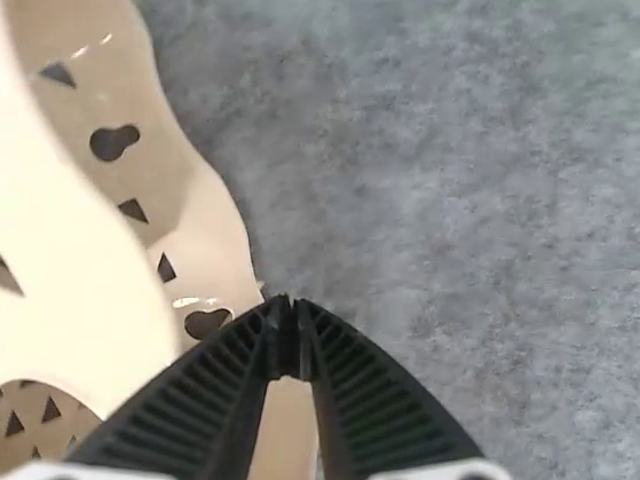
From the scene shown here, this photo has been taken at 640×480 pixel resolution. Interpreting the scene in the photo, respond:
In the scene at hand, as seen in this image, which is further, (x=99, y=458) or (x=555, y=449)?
(x=555, y=449)

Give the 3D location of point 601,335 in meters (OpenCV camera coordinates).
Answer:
(0.098, 0.033, 0.185)

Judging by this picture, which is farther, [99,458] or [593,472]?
[593,472]

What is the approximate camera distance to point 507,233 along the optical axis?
0.18 metres

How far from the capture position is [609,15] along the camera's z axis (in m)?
0.16

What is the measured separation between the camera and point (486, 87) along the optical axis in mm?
163

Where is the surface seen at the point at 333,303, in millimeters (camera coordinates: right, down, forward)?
(5, 22, 184)

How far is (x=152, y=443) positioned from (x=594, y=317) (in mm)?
156

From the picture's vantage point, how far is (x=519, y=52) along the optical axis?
0.526ft

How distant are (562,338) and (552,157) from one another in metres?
0.06

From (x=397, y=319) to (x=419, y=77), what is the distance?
0.08m

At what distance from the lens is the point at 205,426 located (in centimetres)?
9.0

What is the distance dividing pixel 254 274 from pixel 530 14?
0.12 m

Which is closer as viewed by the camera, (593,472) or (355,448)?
(355,448)

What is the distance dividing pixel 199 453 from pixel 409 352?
0.12 m

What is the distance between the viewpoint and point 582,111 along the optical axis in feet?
0.54

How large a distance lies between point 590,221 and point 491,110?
50mm

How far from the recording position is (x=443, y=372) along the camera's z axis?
190mm

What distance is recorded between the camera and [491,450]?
198mm

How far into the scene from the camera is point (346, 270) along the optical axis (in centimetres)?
18.0

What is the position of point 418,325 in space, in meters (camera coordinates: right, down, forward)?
(0.035, 0.030, 0.185)
